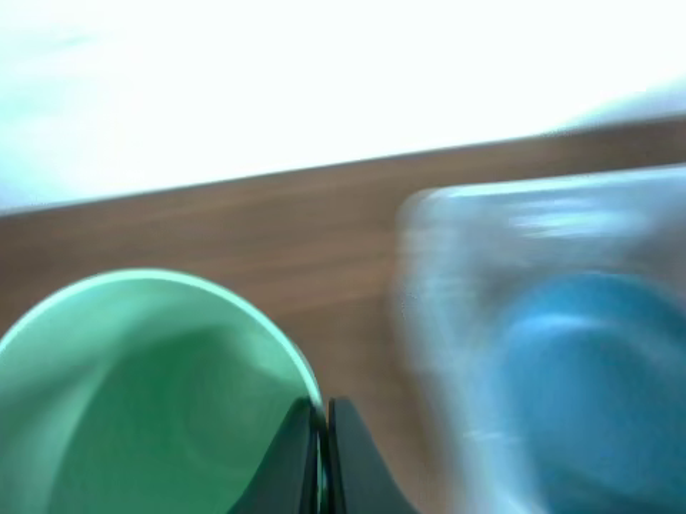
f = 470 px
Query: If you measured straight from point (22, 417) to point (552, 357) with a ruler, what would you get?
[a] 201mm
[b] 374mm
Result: b
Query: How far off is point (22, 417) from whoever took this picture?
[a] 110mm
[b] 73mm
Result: a
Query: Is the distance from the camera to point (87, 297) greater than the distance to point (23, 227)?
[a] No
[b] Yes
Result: a
